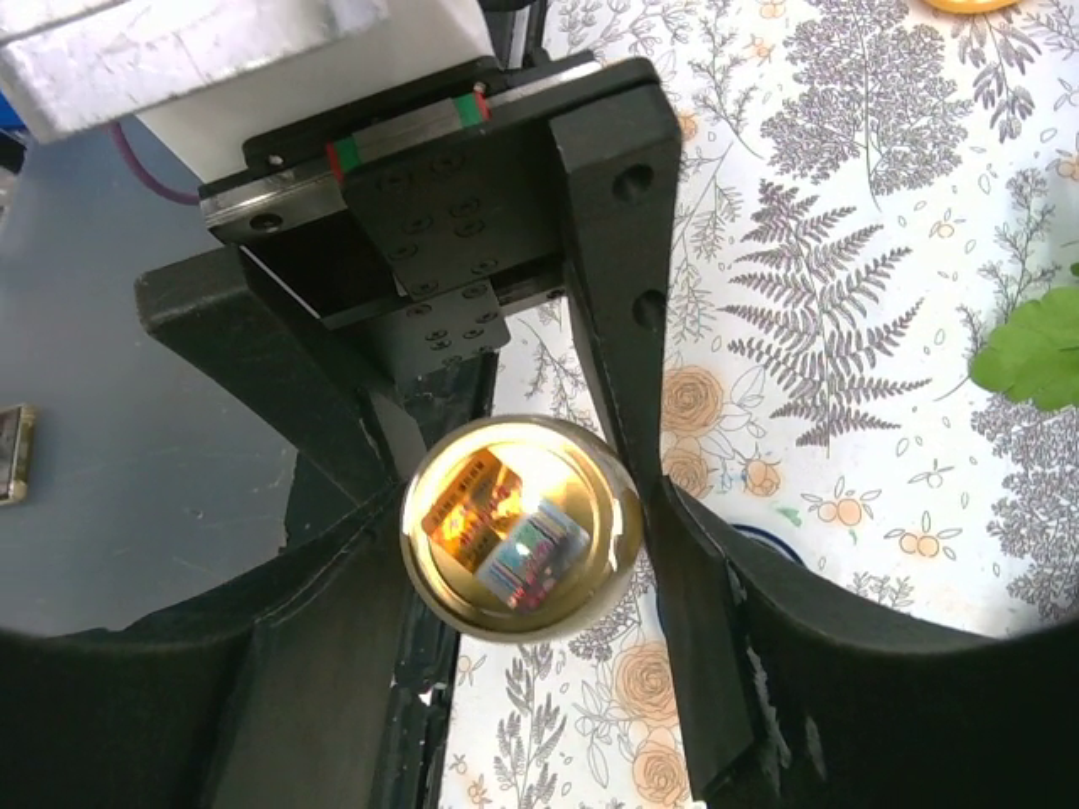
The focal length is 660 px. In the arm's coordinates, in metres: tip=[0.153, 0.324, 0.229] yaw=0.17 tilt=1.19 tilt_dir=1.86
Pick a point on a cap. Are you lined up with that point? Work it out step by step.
Cap: pixel (520, 528)
Going straight down, the gripper lands at: (533, 496)
Offset right in the image ≈ 0.008 m
Offset up in the image ≈ -0.012 m
Image right, in the arm's axes = (cos(yaw), sin(yaw)) = (cos(0.17), sin(0.17)) = (0.986, 0.169)
Image up, in the arm's axes = (-sin(yaw), cos(yaw)) = (-0.169, 0.986)
Move = offset right × image right + offset up × image up = 0.008 × (0.986, 0.169) + (-0.012) × (-0.169, 0.986) = (0.010, -0.010) m
Goal = tip + move = (0.153, 0.324) + (0.010, -0.010) = (0.163, 0.314) m
Distance to move = √(0.010² + (-0.010)²) = 0.014 m
Lined up (within 0.02 m)? 0.014 < 0.02, so yes
